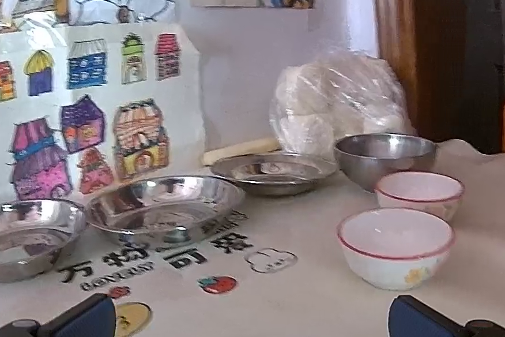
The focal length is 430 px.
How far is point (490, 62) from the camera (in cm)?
77.2
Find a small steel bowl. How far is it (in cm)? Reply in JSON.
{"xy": [366, 160], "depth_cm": 45.6}
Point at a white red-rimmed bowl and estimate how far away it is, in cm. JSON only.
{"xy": [395, 264], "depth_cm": 27.5}
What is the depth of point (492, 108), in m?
0.805
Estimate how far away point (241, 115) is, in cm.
66.7
